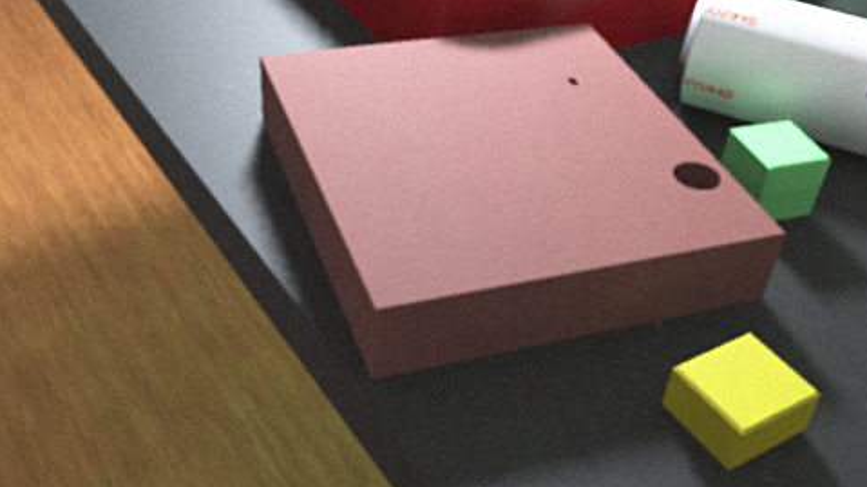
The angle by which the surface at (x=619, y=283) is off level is 90°.
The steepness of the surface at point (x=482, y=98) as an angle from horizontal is 0°.
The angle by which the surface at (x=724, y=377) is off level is 0°.
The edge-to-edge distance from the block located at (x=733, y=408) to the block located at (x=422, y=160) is 4 centimetres.
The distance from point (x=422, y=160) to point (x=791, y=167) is 17 centimetres.
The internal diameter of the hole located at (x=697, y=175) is 2 centimetres.
